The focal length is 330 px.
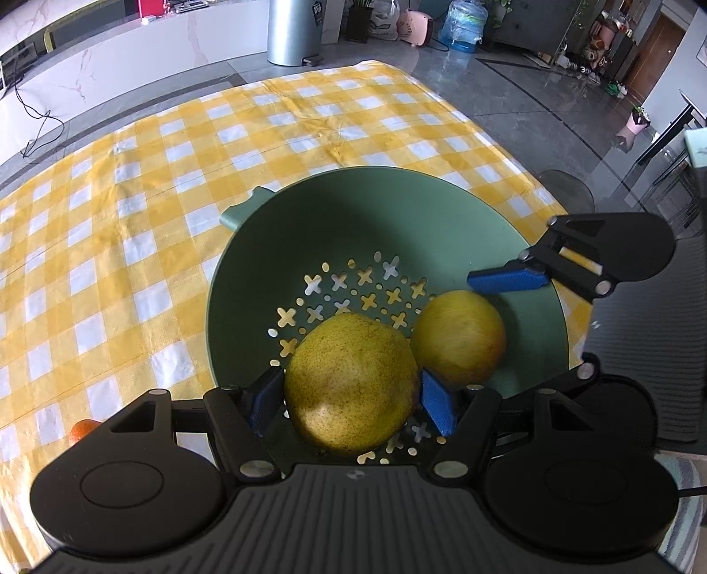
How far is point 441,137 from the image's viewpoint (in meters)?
0.37

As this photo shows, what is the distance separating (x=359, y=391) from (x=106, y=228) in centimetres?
27.8

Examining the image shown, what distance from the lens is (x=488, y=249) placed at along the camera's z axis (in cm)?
21.6

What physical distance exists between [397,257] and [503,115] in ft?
5.03

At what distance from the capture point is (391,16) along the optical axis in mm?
1396

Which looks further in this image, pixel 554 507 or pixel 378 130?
pixel 378 130

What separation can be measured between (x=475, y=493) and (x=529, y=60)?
3.44 meters

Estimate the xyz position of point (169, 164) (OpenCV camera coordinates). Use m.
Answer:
(-0.193, -0.137, 0.285)

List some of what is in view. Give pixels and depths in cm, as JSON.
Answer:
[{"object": "green perforated colander", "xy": [397, 212], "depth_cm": 22.6}, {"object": "metal bin", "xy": [293, 31], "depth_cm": 105.3}, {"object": "large yellow-green pear", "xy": [352, 387], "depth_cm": 12.4}]

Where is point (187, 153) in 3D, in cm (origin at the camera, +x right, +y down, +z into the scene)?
(-17.8, -15.0, 29.5)

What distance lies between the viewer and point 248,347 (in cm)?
16.9

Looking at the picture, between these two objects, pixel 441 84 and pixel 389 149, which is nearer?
pixel 389 149

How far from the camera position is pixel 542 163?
1.18 meters

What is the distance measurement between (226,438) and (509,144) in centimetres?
146.3

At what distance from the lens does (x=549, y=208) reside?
0.35 m

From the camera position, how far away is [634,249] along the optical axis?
0.363 feet

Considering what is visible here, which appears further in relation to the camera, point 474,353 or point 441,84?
point 441,84

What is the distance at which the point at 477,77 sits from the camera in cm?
153.4
